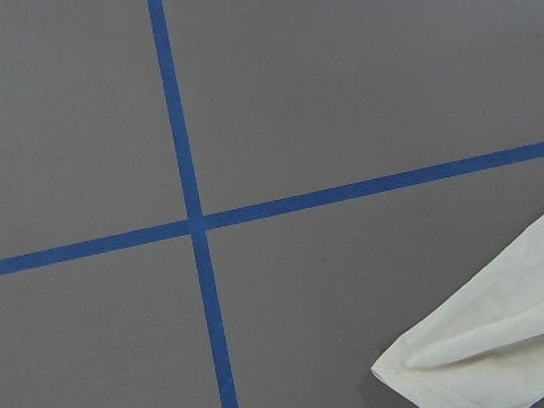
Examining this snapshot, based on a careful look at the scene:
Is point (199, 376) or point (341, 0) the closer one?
point (199, 376)

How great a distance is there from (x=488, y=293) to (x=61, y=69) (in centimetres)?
32.1

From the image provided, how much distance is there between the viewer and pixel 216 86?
0.423 meters

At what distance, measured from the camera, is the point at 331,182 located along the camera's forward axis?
0.407 metres

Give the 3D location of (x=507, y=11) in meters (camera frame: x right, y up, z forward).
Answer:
(0.164, 0.135, 0.418)

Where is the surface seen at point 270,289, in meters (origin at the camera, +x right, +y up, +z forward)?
(-0.001, -0.055, 0.398)

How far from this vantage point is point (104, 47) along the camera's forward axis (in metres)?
0.434

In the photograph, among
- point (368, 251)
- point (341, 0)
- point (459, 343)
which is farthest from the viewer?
point (341, 0)

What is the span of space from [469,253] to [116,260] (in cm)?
22.8

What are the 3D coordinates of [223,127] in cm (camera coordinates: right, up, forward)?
(-3.2, 5.1, 41.8)

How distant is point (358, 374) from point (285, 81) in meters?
0.199

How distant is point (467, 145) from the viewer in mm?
405

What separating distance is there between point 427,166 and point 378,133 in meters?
0.040

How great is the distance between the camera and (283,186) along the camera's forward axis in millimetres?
409

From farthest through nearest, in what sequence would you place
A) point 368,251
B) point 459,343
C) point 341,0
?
point 341,0 > point 368,251 > point 459,343

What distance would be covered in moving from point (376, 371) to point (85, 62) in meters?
0.282

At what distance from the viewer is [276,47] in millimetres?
426

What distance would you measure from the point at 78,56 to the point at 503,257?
1.033 ft

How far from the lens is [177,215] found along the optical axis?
41.0 centimetres

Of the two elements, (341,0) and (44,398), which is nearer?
(44,398)

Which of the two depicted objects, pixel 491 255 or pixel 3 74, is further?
pixel 3 74

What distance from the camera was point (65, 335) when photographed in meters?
0.402

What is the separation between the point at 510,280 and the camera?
0.381 metres
